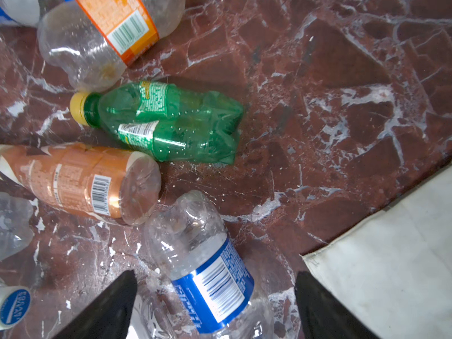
If the robot picked up the crushed green bottle at (172, 123), it would carry it to the brown bottle at (75, 178) by moving it to the left in the frame.
The brown bottle at (75, 178) is the target; the vertical direction the crushed green bottle at (172, 123) needs to travel in the image is down.
